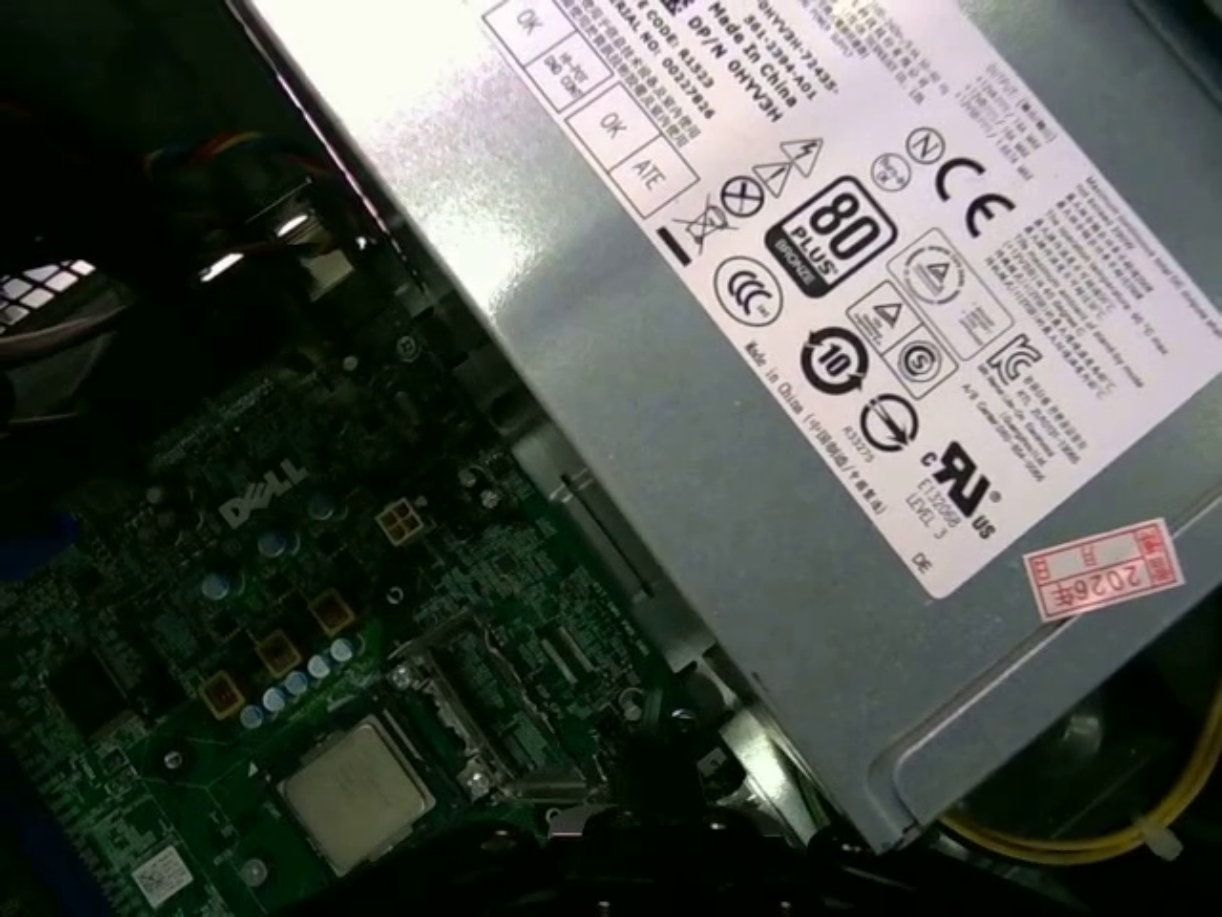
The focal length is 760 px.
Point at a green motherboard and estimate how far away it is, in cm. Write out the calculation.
Position in the image: (319, 640)
Opposite edges: (64, 829), (545, 499)
Span in pixels = sqrt((545 - 64)^2 + (829 - 499)^2) = 583 px
Actual span ≈ 15.9 cm
Distance from the camera = focal length * actual span / span in pixels = 760 * 15.9 / 583 = 20.7 cm
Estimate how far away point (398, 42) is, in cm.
7.9
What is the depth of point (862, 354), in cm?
7.6
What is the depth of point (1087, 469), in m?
0.075
